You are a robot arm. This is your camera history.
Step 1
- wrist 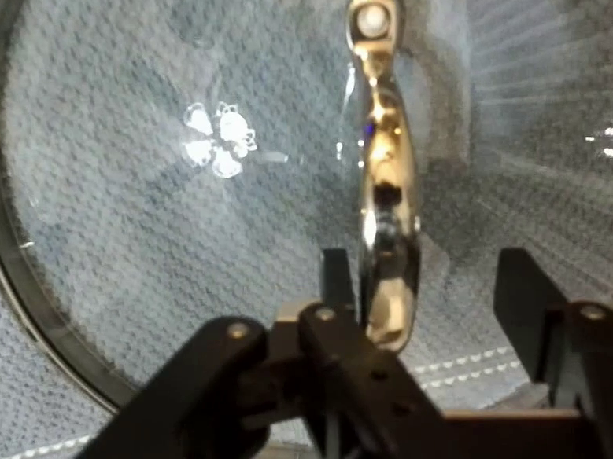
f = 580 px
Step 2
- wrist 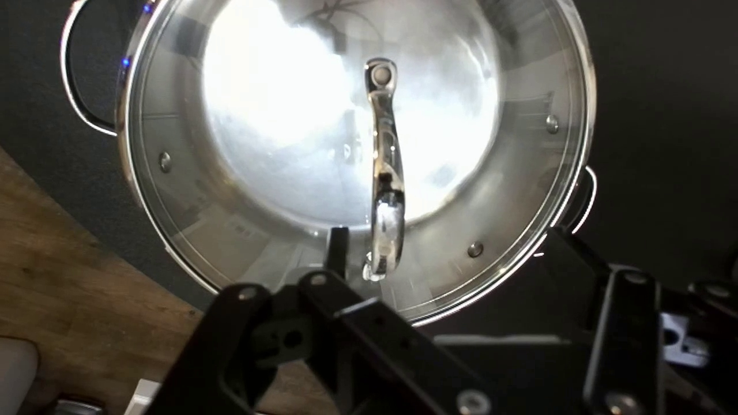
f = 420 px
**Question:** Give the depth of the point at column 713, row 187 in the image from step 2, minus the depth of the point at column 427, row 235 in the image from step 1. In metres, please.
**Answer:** 0.193

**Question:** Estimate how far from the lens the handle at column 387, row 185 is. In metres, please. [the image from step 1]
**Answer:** 0.145

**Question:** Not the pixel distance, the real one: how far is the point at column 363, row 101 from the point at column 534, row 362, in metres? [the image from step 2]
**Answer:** 0.263

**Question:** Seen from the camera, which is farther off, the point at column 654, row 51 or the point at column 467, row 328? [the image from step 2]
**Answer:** point at column 467, row 328

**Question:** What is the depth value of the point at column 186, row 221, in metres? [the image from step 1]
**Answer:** 0.208

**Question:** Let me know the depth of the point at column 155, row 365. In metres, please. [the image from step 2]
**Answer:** 1.378

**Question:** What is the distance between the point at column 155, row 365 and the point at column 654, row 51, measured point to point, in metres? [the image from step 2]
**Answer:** 1.532

